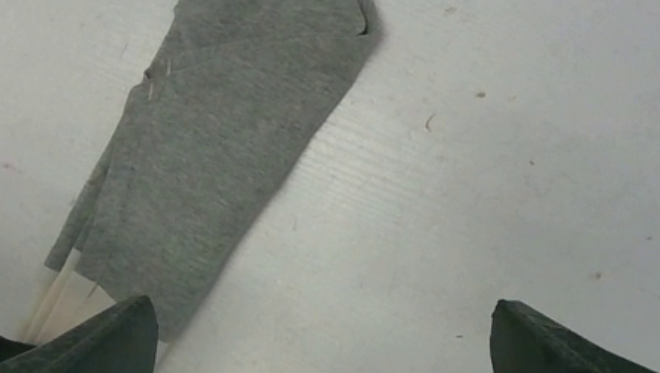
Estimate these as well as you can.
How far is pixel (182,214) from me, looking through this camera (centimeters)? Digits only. 34
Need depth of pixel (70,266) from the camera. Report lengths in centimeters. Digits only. 34
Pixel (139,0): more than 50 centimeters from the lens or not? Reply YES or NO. NO.
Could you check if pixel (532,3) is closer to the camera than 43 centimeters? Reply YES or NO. YES.
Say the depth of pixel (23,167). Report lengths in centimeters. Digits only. 35
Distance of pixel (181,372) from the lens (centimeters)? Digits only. 33
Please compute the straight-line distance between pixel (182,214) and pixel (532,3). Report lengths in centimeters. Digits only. 21
